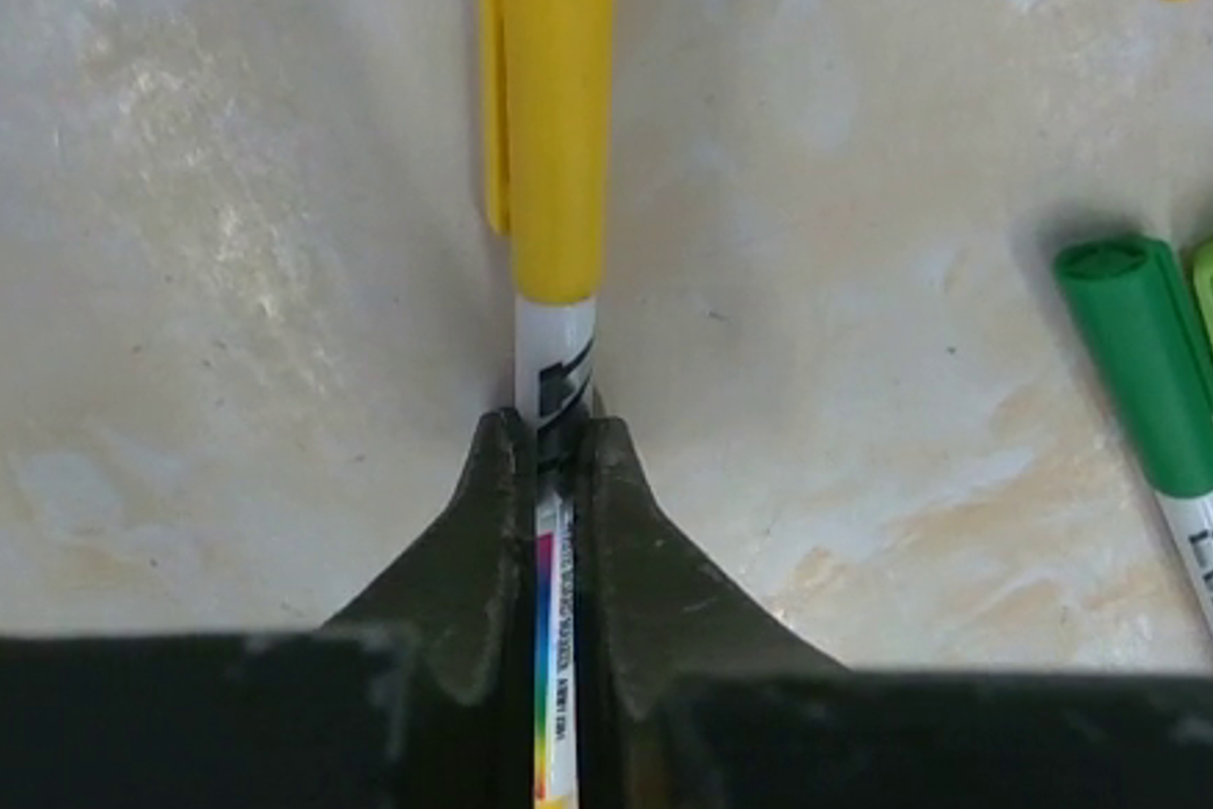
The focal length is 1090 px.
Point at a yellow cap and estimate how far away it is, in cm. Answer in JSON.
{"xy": [549, 4], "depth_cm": 11.2}
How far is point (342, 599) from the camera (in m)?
0.166
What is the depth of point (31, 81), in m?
0.124
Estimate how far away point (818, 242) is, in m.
0.138
